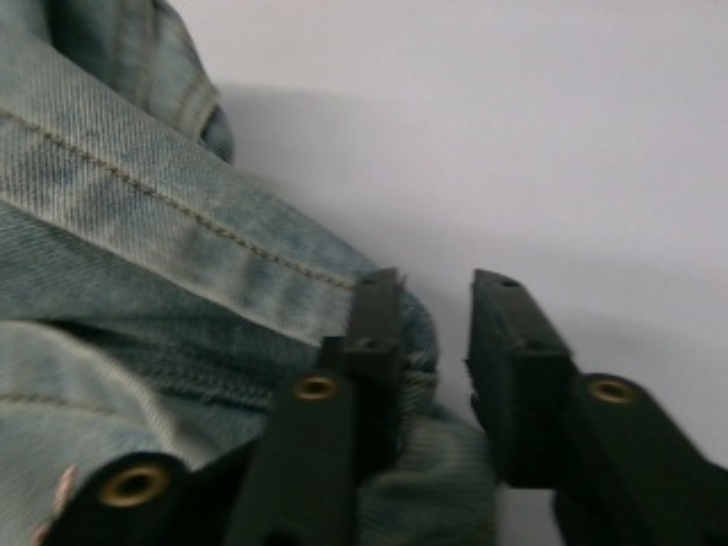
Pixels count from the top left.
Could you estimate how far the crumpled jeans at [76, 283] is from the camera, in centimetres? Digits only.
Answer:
12.3
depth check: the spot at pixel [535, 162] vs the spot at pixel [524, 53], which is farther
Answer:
spot at pixel [524, 53]
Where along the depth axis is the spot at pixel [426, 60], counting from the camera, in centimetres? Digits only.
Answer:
22.7
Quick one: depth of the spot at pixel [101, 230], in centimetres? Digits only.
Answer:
10.5
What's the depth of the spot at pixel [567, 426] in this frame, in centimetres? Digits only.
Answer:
6.6
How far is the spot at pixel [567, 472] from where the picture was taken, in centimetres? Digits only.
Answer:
6.7
